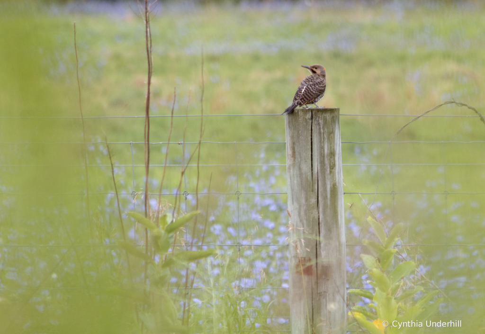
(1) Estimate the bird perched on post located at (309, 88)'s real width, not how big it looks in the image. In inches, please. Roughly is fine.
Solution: approximately 4 in
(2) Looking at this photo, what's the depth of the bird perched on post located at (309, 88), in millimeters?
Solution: approximately 2028 mm
